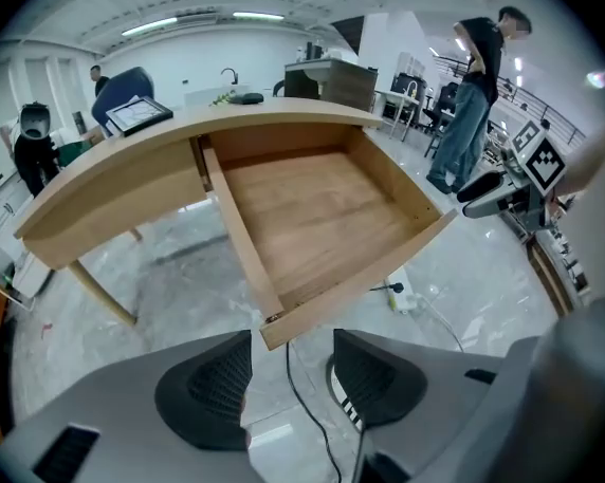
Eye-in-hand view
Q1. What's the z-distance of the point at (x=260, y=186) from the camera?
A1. 25.8 cm

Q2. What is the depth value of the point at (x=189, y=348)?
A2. 5.5 cm

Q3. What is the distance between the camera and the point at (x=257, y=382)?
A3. 30.8 cm

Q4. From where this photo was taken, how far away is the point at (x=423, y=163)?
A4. 169.8 cm

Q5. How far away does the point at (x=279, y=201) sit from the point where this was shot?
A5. 25.1 cm

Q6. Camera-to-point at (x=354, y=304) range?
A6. 47.8 cm

